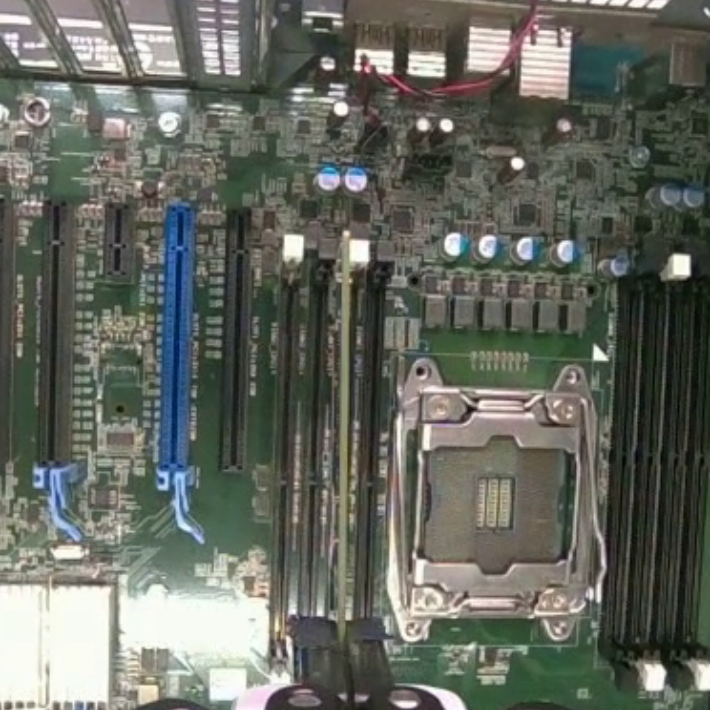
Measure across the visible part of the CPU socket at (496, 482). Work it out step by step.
True size ~ 8.3 cm
Edges: (496, 390), (496, 615)
Apparent size = 615 - 390 = 225 px
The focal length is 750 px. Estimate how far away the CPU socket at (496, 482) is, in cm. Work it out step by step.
Depth = focal length * true size / apparent size = 750 * 8.3 / 225 = 27.7 cm
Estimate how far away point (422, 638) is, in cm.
27.8
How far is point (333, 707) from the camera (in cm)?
10.7
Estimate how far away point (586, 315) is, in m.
0.279
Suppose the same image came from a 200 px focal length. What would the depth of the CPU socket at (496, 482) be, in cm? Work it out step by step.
Depth = focal length * true size / apparent size = 200 * 8.3 / 225 = 7.4 cm
